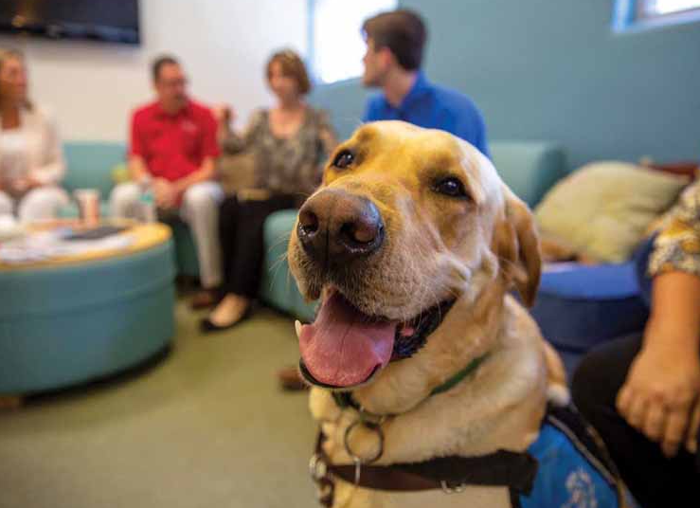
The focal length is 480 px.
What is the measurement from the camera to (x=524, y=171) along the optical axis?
2.53 meters

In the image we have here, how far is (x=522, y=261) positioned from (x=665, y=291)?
0.27 metres

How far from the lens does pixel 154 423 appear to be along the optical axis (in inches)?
69.5

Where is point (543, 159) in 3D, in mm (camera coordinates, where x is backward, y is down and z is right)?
(-2515, -498, 1019)

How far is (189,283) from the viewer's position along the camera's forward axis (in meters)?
3.49

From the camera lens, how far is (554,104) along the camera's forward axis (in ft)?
8.91

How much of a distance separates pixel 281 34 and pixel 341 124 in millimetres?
1722

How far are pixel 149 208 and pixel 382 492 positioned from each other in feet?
8.35

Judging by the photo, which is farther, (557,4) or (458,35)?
(458,35)

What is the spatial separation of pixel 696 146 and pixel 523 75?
106cm

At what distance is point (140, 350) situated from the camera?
2.07 m

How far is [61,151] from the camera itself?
3.25 metres

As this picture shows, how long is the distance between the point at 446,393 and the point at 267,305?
2.32m

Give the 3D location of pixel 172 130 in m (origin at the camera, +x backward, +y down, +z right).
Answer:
(-3.44, -0.90, -1.29)

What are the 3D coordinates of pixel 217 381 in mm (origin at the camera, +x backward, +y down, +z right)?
(-2062, 552, -575)

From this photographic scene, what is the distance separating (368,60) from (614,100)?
58.7 inches

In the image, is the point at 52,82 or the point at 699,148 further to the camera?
the point at 52,82

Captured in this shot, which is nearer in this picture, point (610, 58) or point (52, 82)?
point (610, 58)

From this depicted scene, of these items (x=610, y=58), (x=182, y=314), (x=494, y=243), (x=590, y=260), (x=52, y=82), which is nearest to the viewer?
(x=494, y=243)

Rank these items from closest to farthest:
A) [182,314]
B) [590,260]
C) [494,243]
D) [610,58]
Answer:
[494,243]
[590,260]
[610,58]
[182,314]

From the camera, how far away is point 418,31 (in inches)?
65.6

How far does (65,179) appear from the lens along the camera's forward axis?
366 cm

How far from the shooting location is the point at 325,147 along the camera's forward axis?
3013mm
